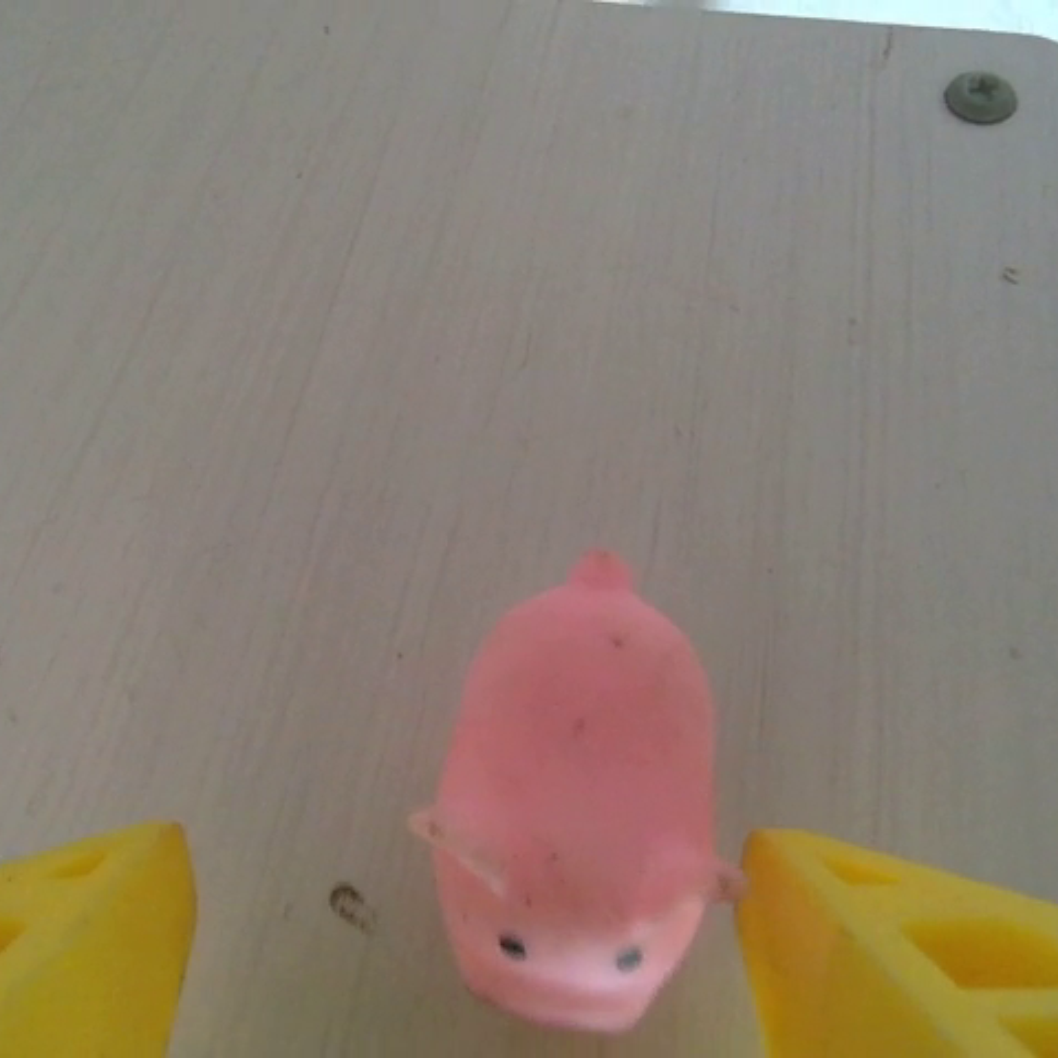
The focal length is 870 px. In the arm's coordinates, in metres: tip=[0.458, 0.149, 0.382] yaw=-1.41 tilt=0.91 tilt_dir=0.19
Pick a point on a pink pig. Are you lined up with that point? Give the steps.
Pink pig: pixel (571, 821)
Going straight down, the gripper lands at: (465, 871)
Offset right in the image ~ 0.011 m
Offset up in the image ~ 0.003 m
Image right, in the arm's axes = (cos(yaw), sin(yaw)) = (cos(-1.41), sin(-1.41)) = (0.160, -0.987)
Image up, in the arm's axes = (-sin(yaw), cos(yaw)) = (0.987, 0.160)
Move = offset right * image right + offset up * image up = 0.011 * (0.160, -0.987) + 0.003 * (0.987, 0.160) = (0.005, -0.010) m
Goal = tip + move = (0.458, 0.149) + (0.005, -0.010) = (0.463, 0.139) m
Length of the move = sqrt(0.005**2 + (-0.010)**2) = 0.011 m
Lined up (within 0.02 m)? 0.011 < 0.02, so yes
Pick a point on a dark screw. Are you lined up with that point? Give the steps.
Dark screw: pixel (977, 98)
Going straight down, the gripper lands at: (465, 871)
Offset right in the image ~ 0.093 m
Offset up in the image ~ 0.133 m
Image right, in the arm's axes = (cos(yaw), sin(yaw)) = (cos(-1.41), sin(-1.41)) = (0.160, -0.987)
Image up, in the arm's axes = (-sin(yaw), cos(yaw)) = (0.987, 0.160)
Move = offset right * image right + offset up * image up = 0.093 * (0.160, -0.987) + 0.133 * (0.987, 0.160) = (0.146, -0.071) m
Goal = tip + move = (0.458, 0.149) + (0.146, -0.071) = (0.604, 0.078) m
Length of the move = sqrt(0.146**2 + (-0.071)**2) = 0.162 m
Lined up (within 0.02 m)? 0.162 >= 0.02, so no
